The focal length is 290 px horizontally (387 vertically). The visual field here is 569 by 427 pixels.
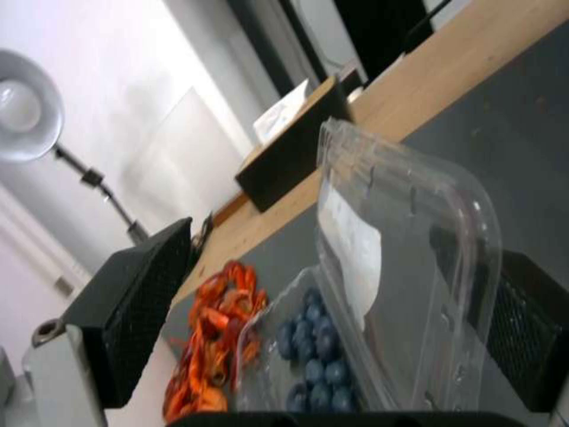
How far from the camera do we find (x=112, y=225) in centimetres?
89.0

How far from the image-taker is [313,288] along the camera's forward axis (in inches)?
11.52

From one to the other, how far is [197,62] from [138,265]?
2.039 ft

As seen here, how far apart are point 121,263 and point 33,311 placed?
91.6 centimetres

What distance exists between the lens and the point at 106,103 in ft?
2.33

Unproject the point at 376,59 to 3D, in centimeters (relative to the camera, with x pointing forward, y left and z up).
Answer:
(253.0, -78.4, 104.7)

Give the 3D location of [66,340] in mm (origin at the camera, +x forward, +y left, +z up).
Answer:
(63, 48, -20)

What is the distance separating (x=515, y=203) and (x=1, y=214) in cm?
103.5

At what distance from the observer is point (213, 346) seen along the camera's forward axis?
339mm

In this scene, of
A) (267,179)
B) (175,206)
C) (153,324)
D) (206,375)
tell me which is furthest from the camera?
(175,206)

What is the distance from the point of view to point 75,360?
61 millimetres

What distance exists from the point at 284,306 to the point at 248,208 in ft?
1.23

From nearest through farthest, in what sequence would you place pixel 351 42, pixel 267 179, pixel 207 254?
pixel 267 179
pixel 207 254
pixel 351 42

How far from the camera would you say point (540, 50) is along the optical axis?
31.1 centimetres

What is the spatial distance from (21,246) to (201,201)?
47.3 cm

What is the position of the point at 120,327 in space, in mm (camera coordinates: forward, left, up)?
(72, 42, -20)

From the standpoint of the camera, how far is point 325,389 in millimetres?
208

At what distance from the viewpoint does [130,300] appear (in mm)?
76

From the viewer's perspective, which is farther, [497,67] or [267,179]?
[267,179]

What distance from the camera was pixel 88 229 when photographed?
0.92 meters

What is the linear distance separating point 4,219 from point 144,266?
0.94 meters

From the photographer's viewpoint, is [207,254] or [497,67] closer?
[497,67]

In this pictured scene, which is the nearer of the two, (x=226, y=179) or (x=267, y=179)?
(x=267, y=179)
